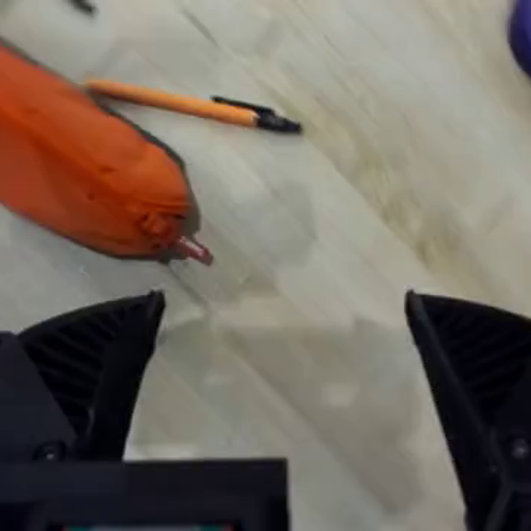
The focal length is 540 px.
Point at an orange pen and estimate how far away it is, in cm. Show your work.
Pixel: (230, 111)
Endpoints: (88, 81), (300, 126)
Size in pixels = √((300 − 88)² + (126 − 81)²) = 217 px
Physical size ≈ 14.4 cm
Depth = focal length × physical size / size in pixels = 540 × 14.4 / 217 = 35.8 cm
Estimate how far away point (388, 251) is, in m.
0.39
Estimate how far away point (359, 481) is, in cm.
37.0
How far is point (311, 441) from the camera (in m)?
0.37
